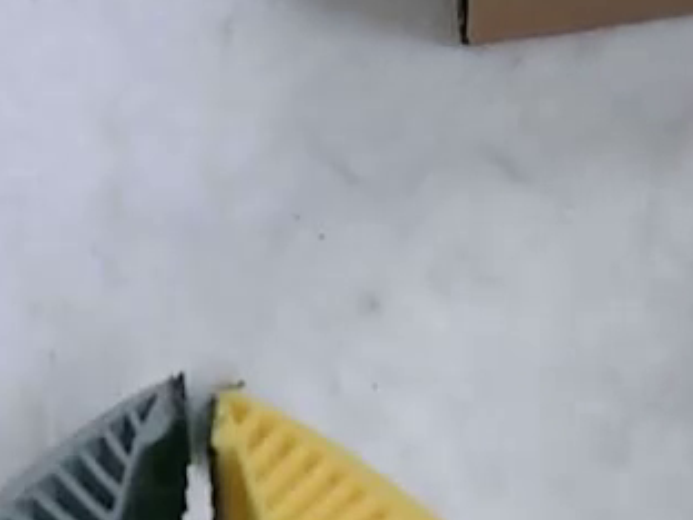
Camera-wise, point (161, 418) or point (396, 74), which is closer? Tell me briefly.
Of point (161, 418) and point (396, 74), nearest the camera position is point (161, 418).
Find out if point (476, 23) is farther than 0.098 m from the camera
yes
Quick one: depth of point (505, 210)? Roughly is fine. Tell me briefly.
From where the picture was taken, point (505, 210) is about 0.19 m away.
What's the depth to point (25, 32)? Roughly is fine. Tell me briefly.
Point (25, 32) has a depth from the camera of 0.23 m.
How much is the distance from point (161, 418) to point (476, 23)? Roughly is fine. Tell me briefly.
The segment joining point (161, 418) and point (476, 23) has a length of 0.12 m.
I'd like the distance from the camera to point (161, 210). Roughly is fine. Tell me briefly.
From the lens, point (161, 210) is about 0.20 m away.
What depth would a depth sensor at the camera report for point (43, 234)? Roughly is fine. Tell me briefly.
The distance between the lens and point (43, 234) is 0.20 m.
